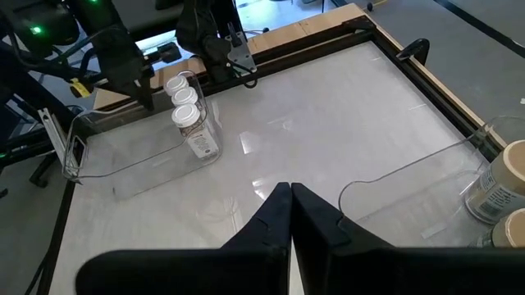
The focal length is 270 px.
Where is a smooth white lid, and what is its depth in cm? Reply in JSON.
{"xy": [177, 82], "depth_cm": 50.2}
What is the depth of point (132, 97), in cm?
45.9
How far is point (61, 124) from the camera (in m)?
0.58
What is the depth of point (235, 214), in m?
0.44
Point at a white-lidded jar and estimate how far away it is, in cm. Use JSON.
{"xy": [186, 117], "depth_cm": 44.4}
